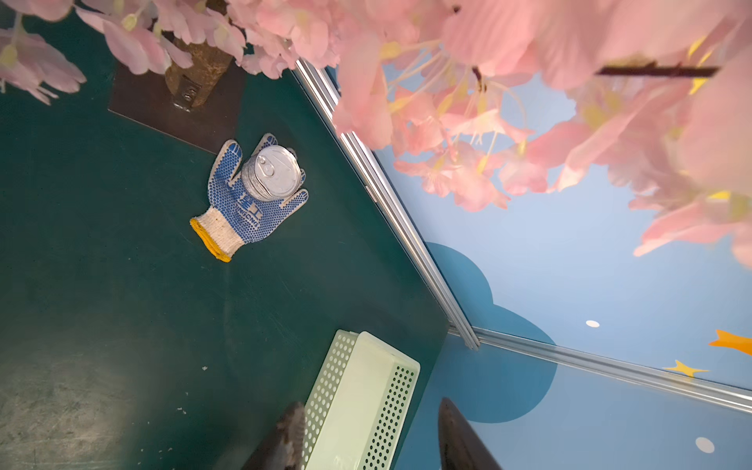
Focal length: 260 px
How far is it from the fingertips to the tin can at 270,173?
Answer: 37.8 centimeters.
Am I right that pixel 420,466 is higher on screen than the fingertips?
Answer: No.
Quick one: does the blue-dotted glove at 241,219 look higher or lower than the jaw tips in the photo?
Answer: Higher.
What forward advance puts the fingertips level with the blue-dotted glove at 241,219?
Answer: 34.3 centimeters.
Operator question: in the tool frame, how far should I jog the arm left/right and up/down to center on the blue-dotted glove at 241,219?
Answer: Left 21.0 centimeters, down 5.8 centimeters.
